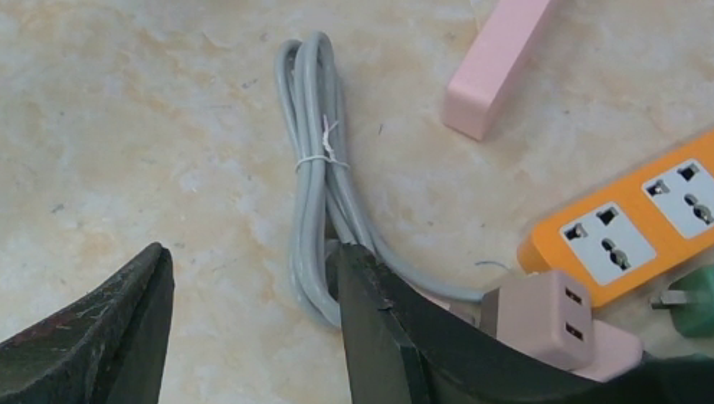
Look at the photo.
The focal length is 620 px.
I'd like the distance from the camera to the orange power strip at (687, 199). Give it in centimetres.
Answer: 33.4 cm
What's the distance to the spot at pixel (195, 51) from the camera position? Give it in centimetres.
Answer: 41.0 cm
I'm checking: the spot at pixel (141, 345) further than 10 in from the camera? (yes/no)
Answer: No
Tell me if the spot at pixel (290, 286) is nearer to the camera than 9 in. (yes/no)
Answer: No
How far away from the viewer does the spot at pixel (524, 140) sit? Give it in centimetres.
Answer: 38.0 cm
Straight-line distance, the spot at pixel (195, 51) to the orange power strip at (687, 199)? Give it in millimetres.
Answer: 302 mm
